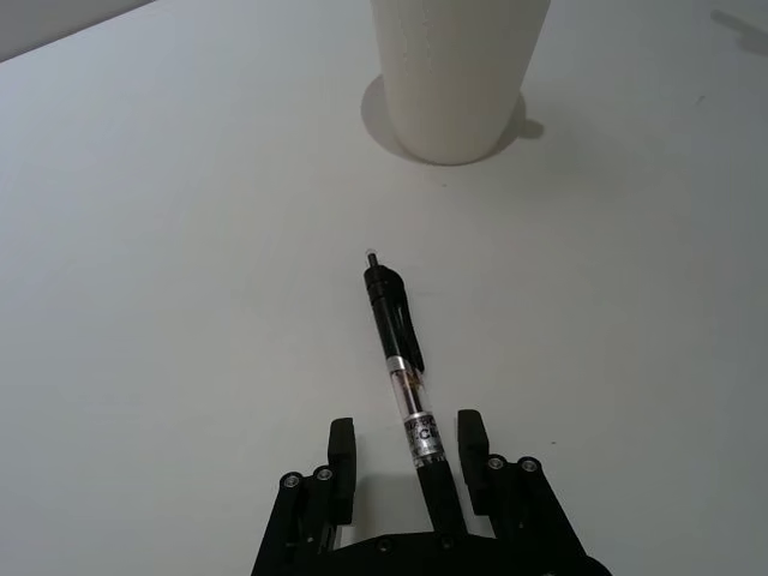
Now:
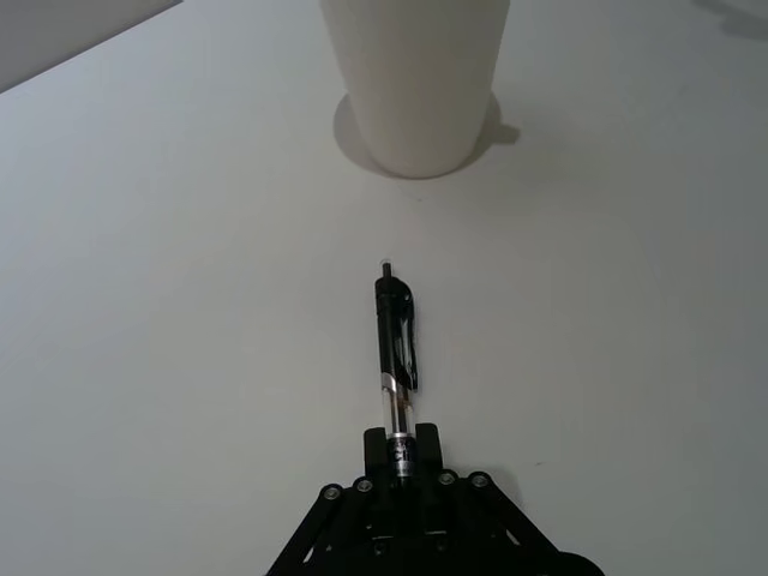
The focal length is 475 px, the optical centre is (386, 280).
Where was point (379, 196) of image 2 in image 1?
[405, 180]
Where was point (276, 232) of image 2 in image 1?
[301, 208]
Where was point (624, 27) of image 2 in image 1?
[648, 33]
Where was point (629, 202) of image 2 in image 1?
[647, 202]
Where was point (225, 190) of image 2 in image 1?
[250, 163]
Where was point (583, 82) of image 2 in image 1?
[607, 84]
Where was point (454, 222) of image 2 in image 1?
[477, 210]
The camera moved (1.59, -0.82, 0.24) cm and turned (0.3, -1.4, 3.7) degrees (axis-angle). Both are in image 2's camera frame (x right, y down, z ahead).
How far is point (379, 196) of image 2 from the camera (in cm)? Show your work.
Same point in image 1: (405, 180)
Lens distortion: small
Without the rotation = (405, 180) rotated by (-0.3, 1.4, -3.7) degrees = (410, 181)
Parallax in x = 410 - 379 = 31 px
Pixels from centre = 410 - 386 = 24 px
Depth = (focal length · move right - pixels from centre · move ahead) / parallax = (475 · 1.59 - 24 · 0.24) / 31 = (755.25 - 5.76) / 31 = 749.49 / 31 = 24.2 cm
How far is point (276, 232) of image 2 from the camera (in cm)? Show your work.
Same point in image 1: (301, 208)
Lens distortion: small
Without the rotation = (301, 208) rotated by (-0.3, 1.4, -3.7) degrees = (309, 216)
Parallax in x = 309 - 276 = 33 px
Pixels from centre = 309 - 386 = -77 px
Depth = (focal length · move right - pixels from centre · move ahead) / parallax = (475 · 1.59 - (-77) · 0.24) / 33 = (755.25 - (-18.48)) / 33 = 773.73 / 33 = 23.4 cm
